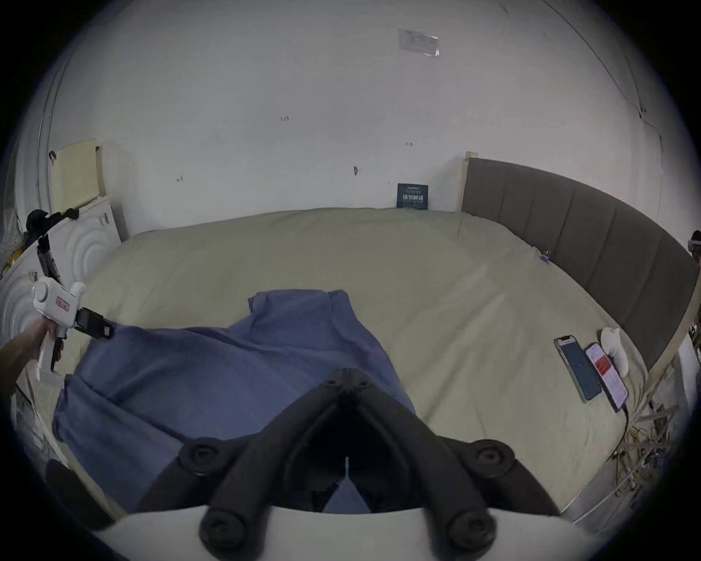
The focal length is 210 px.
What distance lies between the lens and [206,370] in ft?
0.702

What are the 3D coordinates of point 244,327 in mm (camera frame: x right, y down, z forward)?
(-158, 69, 278)

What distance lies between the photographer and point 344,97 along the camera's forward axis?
2.359 ft

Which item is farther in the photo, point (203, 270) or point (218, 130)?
point (218, 130)

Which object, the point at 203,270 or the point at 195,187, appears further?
the point at 195,187

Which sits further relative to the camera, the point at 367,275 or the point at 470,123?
the point at 470,123

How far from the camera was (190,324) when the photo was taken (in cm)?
28.8

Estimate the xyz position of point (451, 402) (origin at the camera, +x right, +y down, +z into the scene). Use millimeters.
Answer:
(121, 145, 202)

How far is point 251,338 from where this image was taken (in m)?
0.270

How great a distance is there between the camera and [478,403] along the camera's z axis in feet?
0.641

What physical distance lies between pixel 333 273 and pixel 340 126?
0.797m

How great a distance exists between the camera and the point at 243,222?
0.792 m

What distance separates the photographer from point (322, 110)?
74.7cm

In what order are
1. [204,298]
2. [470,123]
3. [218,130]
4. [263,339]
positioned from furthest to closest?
1. [470,123]
2. [218,130]
3. [204,298]
4. [263,339]

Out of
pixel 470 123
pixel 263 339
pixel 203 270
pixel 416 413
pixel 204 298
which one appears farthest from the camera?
pixel 470 123

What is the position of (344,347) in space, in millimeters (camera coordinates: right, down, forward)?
(-9, 88, 264)

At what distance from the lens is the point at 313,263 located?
466 mm

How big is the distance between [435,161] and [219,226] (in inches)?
43.48

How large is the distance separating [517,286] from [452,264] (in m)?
0.168

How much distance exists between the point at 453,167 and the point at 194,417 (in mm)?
1323

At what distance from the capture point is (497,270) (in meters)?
0.426

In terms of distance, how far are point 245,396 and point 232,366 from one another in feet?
0.158

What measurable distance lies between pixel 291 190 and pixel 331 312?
840 millimetres
